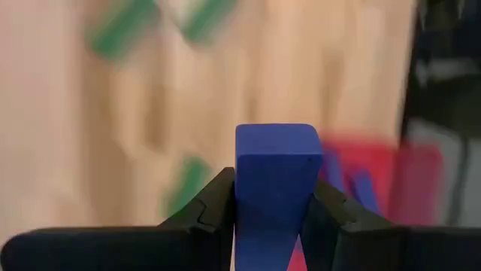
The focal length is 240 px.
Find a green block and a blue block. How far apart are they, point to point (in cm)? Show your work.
Green block: pixel (124, 25), depth ≈ 24.0 cm
Blue block: pixel (278, 147), depth ≈ 7.1 cm
Offset across the image ≈ 17.1 cm
Depth offset = 24.0 - 7.1 = 16.9 cm
Total distance = sqrt(offset across the image^2 + depth offset^2) = sqrt(17.1^2 + 16.9^2) = 24.0 cm
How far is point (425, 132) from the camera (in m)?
0.364
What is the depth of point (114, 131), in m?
0.250
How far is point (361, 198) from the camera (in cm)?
32.3
